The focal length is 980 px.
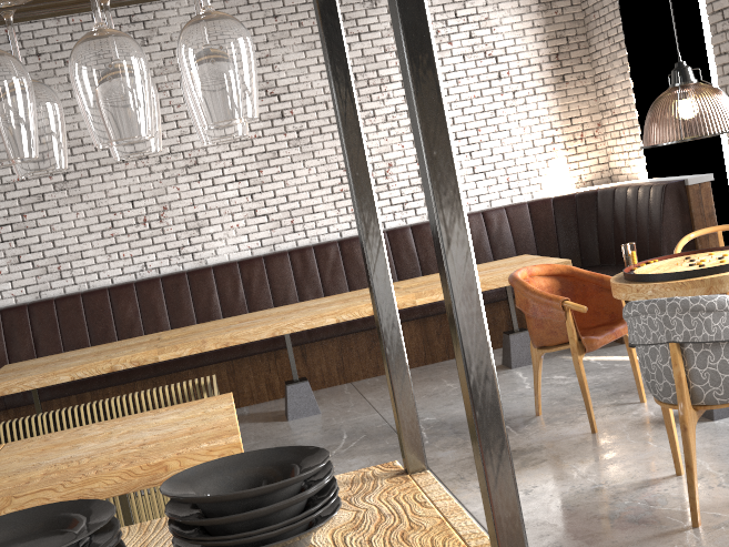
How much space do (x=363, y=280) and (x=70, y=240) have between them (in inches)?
101

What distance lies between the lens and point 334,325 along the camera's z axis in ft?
26.3

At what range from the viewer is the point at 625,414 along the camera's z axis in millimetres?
5598

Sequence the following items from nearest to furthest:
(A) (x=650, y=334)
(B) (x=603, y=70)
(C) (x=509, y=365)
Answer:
1. (A) (x=650, y=334)
2. (C) (x=509, y=365)
3. (B) (x=603, y=70)

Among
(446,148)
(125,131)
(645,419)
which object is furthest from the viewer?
(645,419)

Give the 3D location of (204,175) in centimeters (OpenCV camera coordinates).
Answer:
(-142, -87, 875)

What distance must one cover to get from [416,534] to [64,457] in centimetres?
266

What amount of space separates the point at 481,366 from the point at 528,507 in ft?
11.3

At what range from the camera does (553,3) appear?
30.1 feet

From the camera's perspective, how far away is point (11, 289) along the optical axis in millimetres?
8542

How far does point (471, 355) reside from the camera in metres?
1.18

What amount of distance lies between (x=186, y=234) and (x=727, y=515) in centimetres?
586

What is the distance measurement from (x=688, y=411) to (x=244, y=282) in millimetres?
5079

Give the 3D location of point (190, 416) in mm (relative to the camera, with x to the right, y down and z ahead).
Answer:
(-727, 597, 4124)

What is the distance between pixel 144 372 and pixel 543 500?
416 cm

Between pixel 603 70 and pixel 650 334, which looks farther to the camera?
pixel 603 70

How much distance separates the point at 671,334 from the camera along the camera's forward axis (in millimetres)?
3829

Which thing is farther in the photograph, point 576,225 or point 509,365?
point 576,225

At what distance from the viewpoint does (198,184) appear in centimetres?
875

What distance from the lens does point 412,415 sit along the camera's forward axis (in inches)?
69.5

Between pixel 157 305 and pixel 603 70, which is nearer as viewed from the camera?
pixel 157 305

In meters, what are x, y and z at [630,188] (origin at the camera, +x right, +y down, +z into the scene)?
(2.18, -0.70, 8.02)

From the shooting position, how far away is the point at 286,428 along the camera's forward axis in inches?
271
